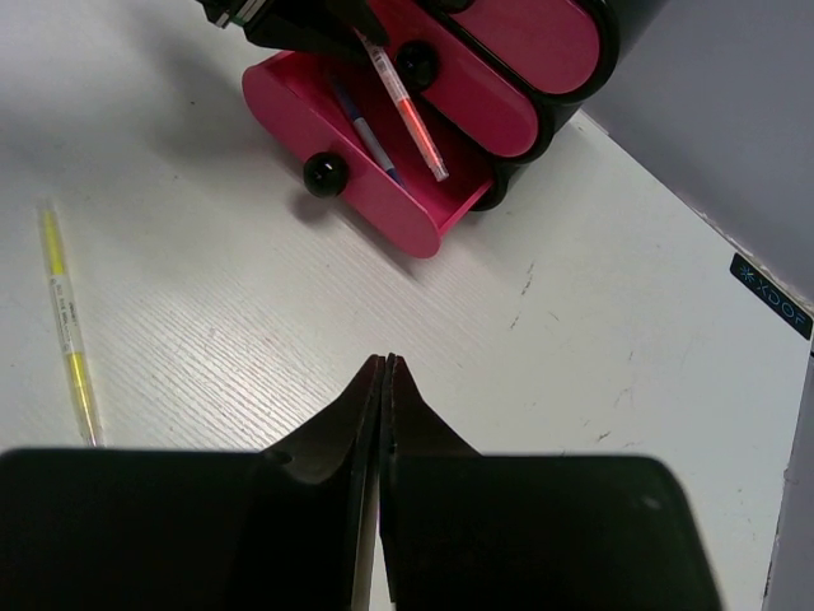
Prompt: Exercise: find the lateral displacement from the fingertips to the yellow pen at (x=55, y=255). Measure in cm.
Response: 20.1 centimetres to the left

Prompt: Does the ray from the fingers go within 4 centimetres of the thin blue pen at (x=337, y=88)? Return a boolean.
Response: false

